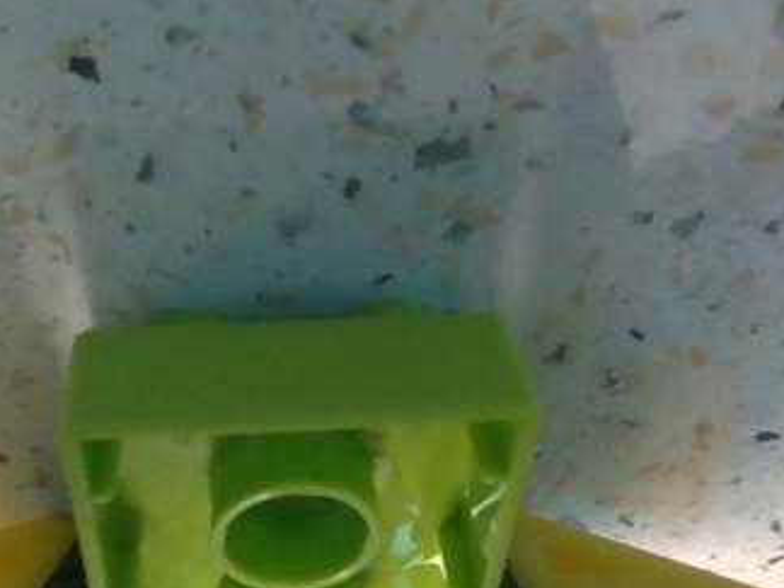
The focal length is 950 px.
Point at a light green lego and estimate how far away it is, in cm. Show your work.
Location: (301, 490)
Opposite edges: (83, 550), (506, 550)
Apparent span = 506 - 83 = 423 px
Actual span ≈ 3.2 cm
Distance from the camera = focal length × actual span / apparent span = 950 × 3.2 / 423 = 7.2 cm
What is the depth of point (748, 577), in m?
0.10
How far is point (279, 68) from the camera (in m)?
0.06
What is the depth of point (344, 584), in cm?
8.0
